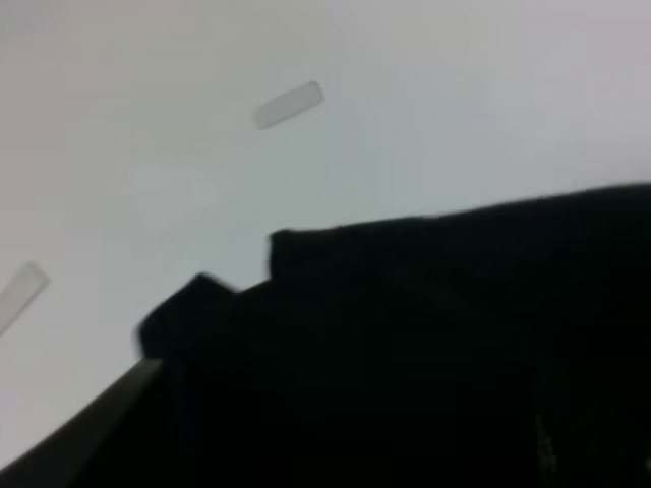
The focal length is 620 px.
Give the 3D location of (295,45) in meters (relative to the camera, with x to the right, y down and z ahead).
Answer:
(-0.012, -0.086, 0.274)

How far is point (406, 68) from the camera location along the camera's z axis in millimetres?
264

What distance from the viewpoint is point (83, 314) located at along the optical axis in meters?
0.23

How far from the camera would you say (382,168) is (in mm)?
244

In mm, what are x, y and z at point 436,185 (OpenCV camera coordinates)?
(44, -21, 238)

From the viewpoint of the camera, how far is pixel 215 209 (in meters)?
0.24

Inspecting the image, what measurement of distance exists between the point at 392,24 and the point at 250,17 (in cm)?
6.4

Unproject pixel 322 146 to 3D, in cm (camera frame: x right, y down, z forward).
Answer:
(0.0, -3.8, 25.1)

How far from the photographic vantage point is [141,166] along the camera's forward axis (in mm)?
256

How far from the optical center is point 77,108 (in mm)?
272

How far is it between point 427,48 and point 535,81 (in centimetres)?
4.7

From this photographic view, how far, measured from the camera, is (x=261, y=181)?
0.25m

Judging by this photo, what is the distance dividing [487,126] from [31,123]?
0.19 meters

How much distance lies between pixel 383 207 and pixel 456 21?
0.10m

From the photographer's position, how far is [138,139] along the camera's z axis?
10.30 inches

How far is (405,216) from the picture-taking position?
23.4 centimetres

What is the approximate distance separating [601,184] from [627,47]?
65mm

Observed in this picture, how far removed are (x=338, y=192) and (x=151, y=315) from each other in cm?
8.4
